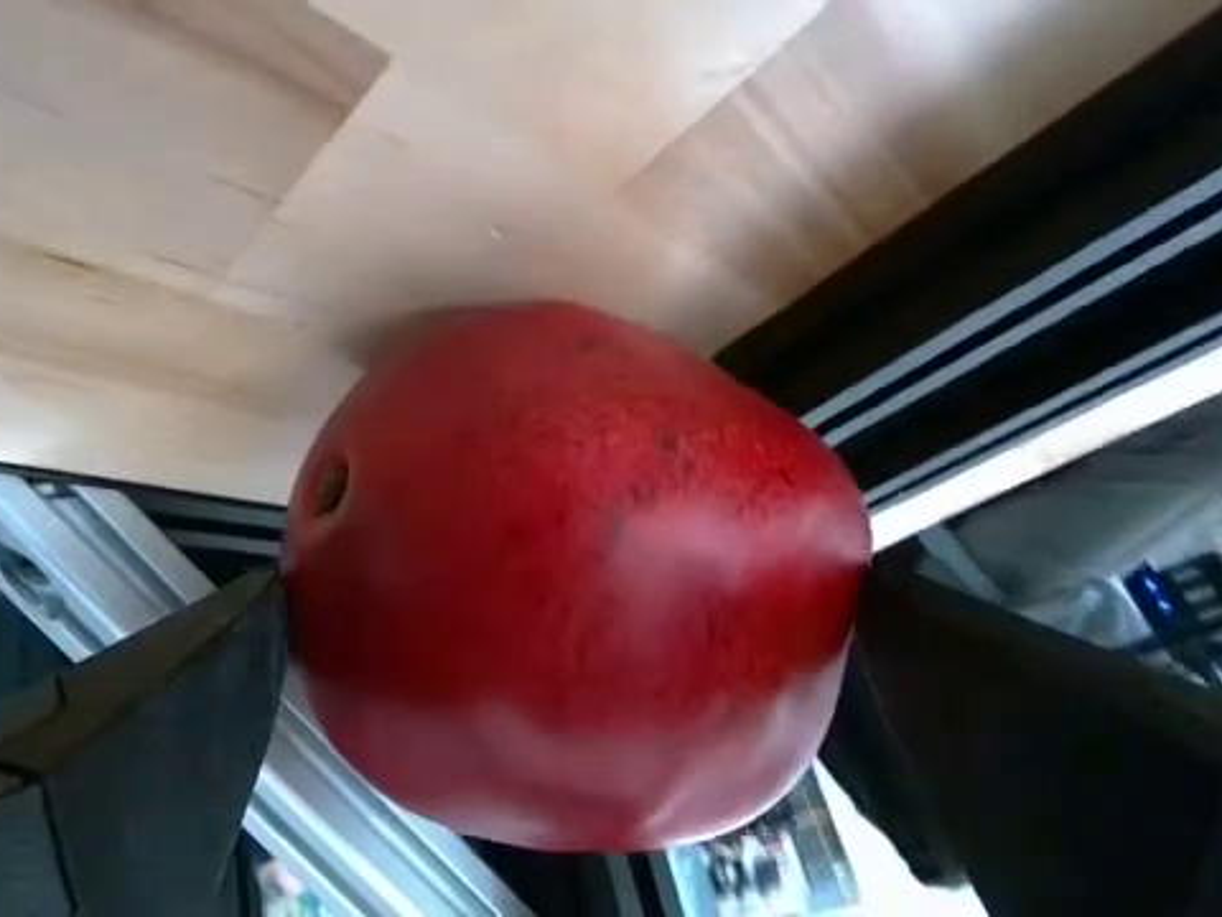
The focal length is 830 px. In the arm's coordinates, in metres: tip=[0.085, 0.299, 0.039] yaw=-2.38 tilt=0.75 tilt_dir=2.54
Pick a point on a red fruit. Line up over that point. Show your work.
Red fruit: at (574, 566)
Going straight down, the gripper lands at: (586, 597)
Error right in the image ≈ -0.003 m
Error up in the image ≈ 0.017 m
Image right, in the arm's axes = (cos(yaw), sin(yaw)) = (cos(-2.38), sin(-2.38)) = (-0.724, -0.690)
Image up, in the arm's axes = (-sin(yaw), cos(yaw)) = (0.690, -0.724)
Move = error right × image right + error up × image up = -0.003 × (-0.724, -0.690) + 0.017 × (0.690, -0.724) = (0.014, -0.010) m
Target = tip + move = (0.085, 0.299) + (0.014, -0.010) = (0.099, 0.289) m
Distance to move = √(0.014² + (-0.010)²) = 0.017 m
Already lined up (within 0.02 m)? 0.017 < 0.02, so yes
